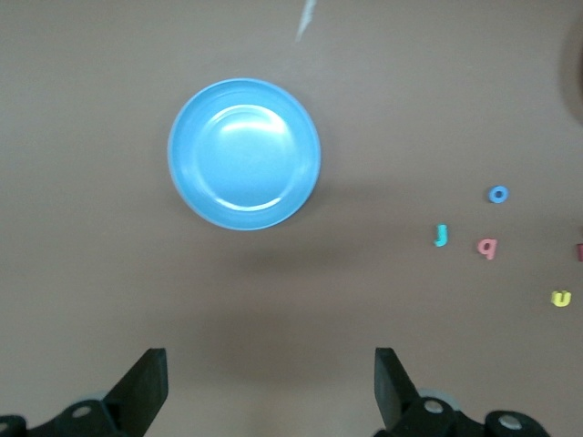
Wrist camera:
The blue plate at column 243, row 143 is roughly 20.0 cm across.
